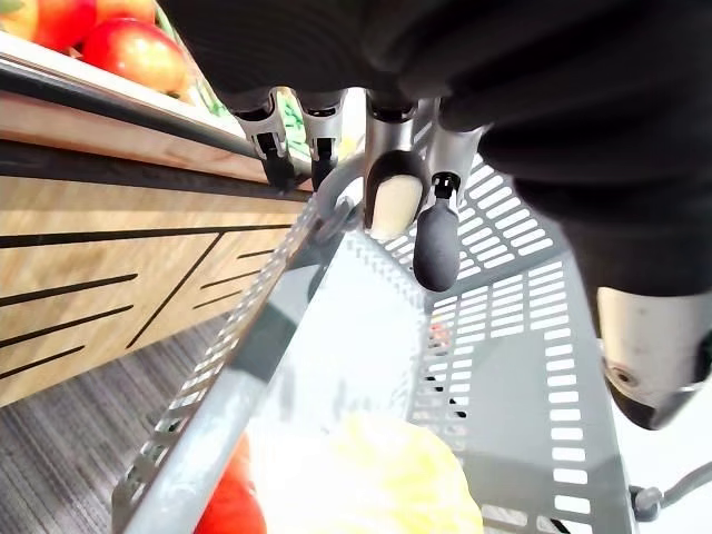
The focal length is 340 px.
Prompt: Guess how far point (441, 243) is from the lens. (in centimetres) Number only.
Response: 10.2

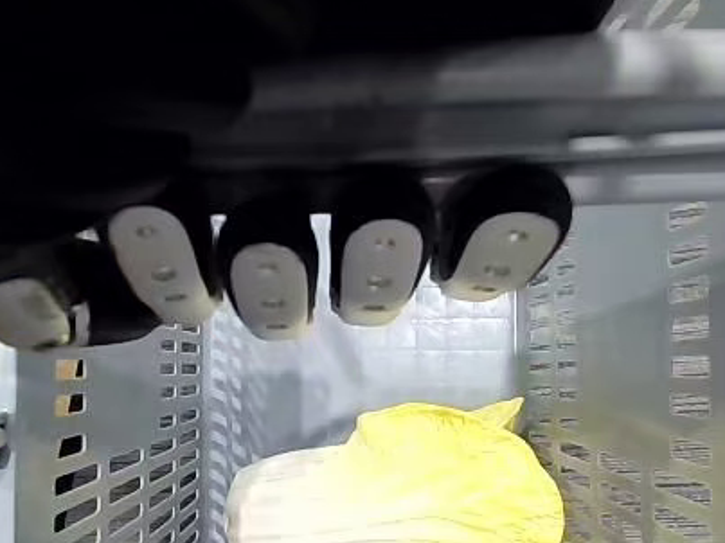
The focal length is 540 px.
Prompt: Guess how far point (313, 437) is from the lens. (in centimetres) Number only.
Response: 37.4

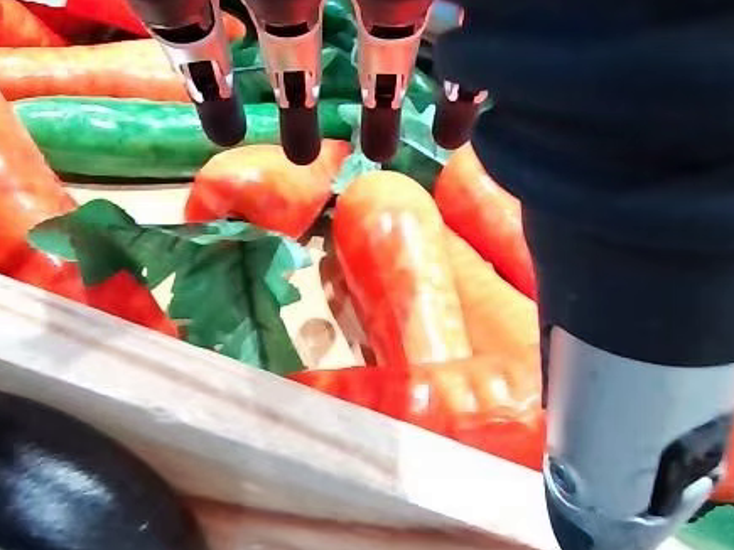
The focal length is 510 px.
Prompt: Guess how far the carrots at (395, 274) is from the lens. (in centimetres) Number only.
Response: 18.2

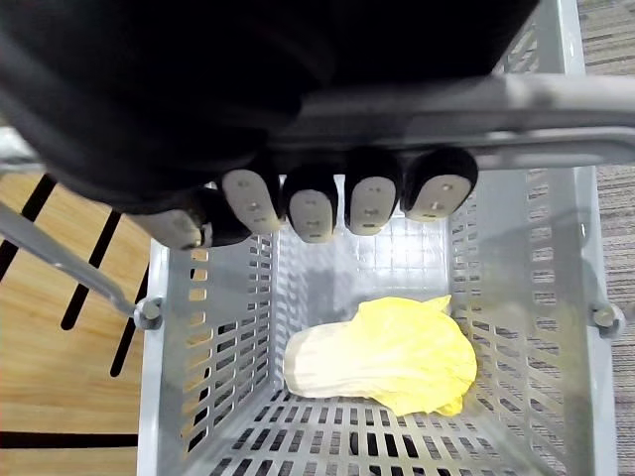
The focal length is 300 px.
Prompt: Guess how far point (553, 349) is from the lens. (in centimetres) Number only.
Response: 18.7

